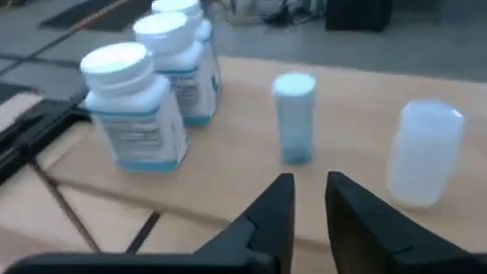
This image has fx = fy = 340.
(1) Which side edge of the frame is the white-capped small bottle located at (129,103) farthest from: right or left?
Solution: right
(2) Suppose the small bluish bottle located at (294,85) is rotated so it points at the white-capped small bottle located at (129,103). Does it then point left or right in the camera's view?
Solution: left
